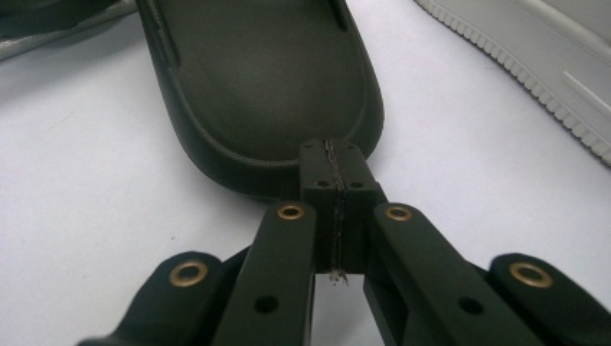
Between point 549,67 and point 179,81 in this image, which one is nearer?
point 179,81

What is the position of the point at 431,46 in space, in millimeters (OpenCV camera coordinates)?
(72, -72, 178)

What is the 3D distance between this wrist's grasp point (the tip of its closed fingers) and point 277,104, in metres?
0.031

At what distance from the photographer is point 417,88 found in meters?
0.162

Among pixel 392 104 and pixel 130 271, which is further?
pixel 392 104

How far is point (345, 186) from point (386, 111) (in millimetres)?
85

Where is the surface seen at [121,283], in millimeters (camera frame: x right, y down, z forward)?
(-68, 41, 115)

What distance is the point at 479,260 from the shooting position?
0.117 meters

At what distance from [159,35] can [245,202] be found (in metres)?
0.078

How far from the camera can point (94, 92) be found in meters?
0.165

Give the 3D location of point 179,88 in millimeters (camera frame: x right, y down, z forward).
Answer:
(-47, -31, 115)

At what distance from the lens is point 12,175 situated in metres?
0.140

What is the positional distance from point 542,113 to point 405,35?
0.083 meters

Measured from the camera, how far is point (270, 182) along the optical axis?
0.336ft

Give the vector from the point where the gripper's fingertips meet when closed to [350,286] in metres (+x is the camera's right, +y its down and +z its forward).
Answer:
(0.011, 0.044, 0.002)

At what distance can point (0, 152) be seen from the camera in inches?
5.76

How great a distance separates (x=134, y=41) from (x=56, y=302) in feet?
0.482

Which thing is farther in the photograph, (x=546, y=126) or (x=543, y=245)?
(x=546, y=126)

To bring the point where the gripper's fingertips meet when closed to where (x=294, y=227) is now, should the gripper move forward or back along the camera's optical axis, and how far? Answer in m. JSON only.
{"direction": "back", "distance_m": 0.038}

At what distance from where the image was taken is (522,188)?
0.131m

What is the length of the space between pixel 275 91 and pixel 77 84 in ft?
0.396

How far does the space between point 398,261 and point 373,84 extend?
0.089 metres

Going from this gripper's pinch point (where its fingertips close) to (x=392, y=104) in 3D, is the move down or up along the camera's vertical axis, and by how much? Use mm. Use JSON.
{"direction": "up", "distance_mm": 30}

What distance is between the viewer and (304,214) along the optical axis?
74 millimetres

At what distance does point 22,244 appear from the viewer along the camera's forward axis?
4.84 inches
